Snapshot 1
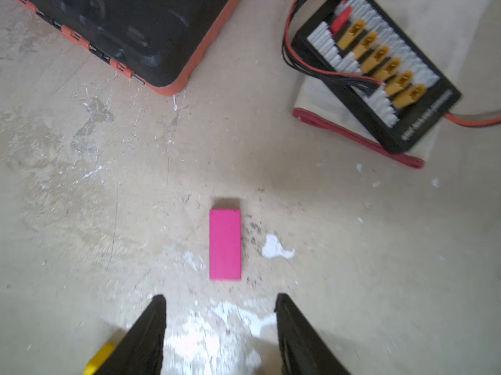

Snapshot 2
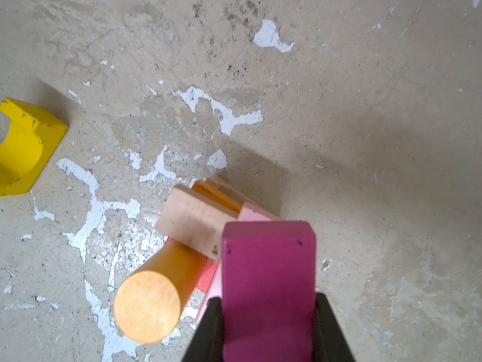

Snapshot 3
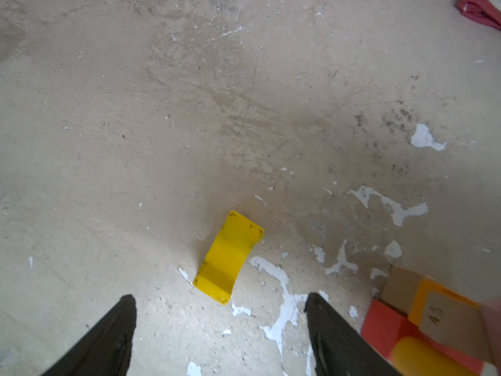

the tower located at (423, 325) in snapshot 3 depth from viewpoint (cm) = 12.9
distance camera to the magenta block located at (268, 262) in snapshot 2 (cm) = 8.1
